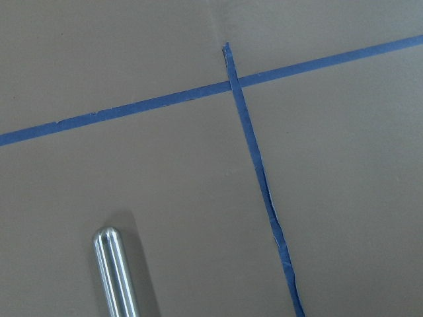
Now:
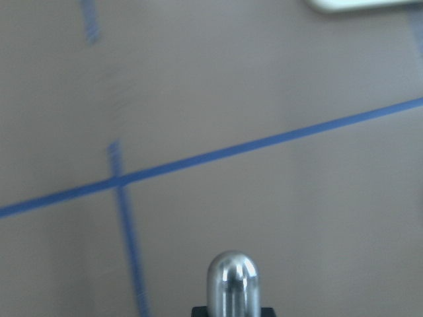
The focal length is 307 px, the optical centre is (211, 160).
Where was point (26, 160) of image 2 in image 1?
[142, 58]
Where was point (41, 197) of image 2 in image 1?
[160, 97]
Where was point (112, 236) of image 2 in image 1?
[232, 139]
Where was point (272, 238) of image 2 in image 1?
[387, 147]
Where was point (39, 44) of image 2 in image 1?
out of view
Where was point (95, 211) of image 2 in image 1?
[214, 113]
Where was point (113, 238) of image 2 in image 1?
[233, 141]
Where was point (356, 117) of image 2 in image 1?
out of view
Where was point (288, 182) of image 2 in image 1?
[401, 92]
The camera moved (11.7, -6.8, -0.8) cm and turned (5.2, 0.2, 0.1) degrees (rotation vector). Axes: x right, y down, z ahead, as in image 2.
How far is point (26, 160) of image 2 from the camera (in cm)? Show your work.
Same point in image 1: (142, 58)
Lens distortion: small
Corrected for the turn = (142, 58) rotated by (-5.2, -0.2, -0.1) degrees = (142, 88)
Disparity in x = 142 − 26 = 116 px
Pixels from centre = 142 − 211 = -69 px
Depth = (focal length × move right − pixels from centre × move ahead) ÷ disparity = (307 × 11.7 − (-69) × (-0.8)) ÷ 116 = (3591.9 − 55.2) ÷ 116 = 3536.7 ÷ 116 = 30.5 cm
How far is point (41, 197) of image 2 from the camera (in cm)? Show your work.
Same point in image 1: (160, 97)
Lens distortion: small
Corrected for the turn = (160, 97) rotated by (-5.2, -0.2, -0.1) degrees = (160, 126)
Disparity in x = 160 − 41 = 119 px
Pixels from centre = 160 − 211 = -51 px
Depth = (focal length × move right − pixels from centre × move ahead) ÷ disparity = (307 × 11.7 − (-51) × (-0.8)) ÷ 119 = (3591.9 − 40.8) ÷ 119 = 3551.1 ÷ 119 = 29.8 cm
